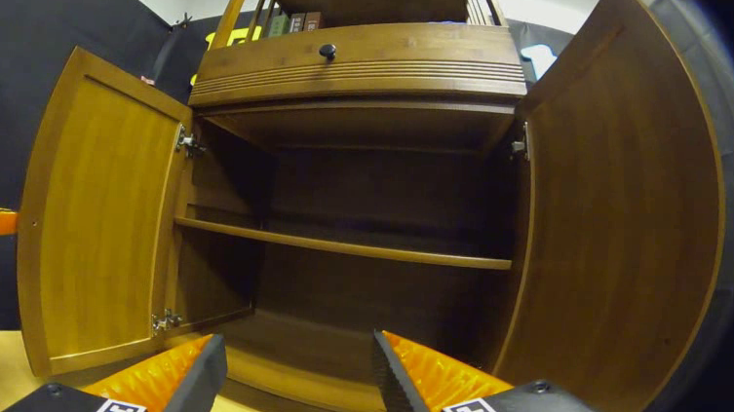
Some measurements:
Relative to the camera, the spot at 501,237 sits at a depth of 452 millimetres.
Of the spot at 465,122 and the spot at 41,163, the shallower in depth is the spot at 41,163.
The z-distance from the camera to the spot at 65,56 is 516 millimetres.
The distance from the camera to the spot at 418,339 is 715 millimetres.
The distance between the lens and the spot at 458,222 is 736 millimetres.
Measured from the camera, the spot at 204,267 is 575 millimetres away.
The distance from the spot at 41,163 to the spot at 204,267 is 417 millimetres.
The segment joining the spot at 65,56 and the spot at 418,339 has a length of 1411 millimetres.
